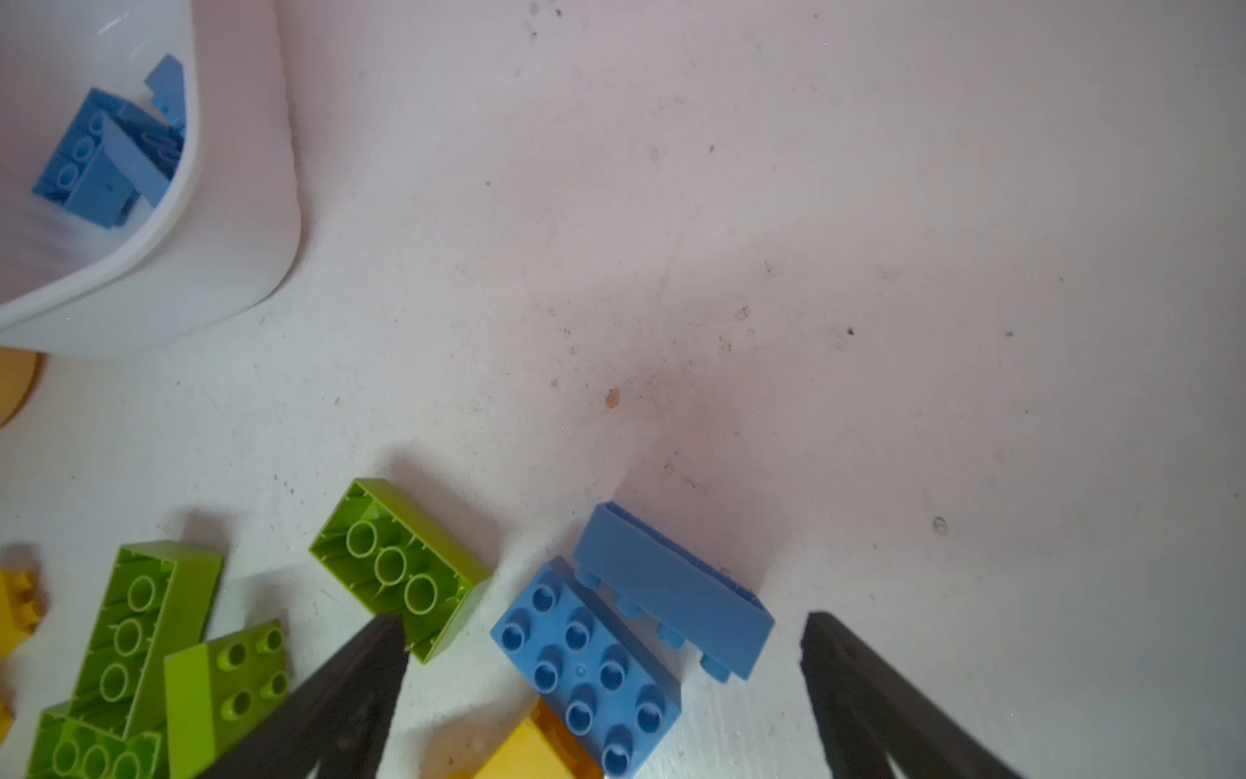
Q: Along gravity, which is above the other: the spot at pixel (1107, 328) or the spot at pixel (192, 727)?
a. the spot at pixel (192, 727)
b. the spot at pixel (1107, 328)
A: a. the spot at pixel (192, 727)
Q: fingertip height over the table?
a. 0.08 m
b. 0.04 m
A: a. 0.08 m
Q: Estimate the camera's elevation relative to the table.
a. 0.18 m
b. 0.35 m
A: a. 0.18 m
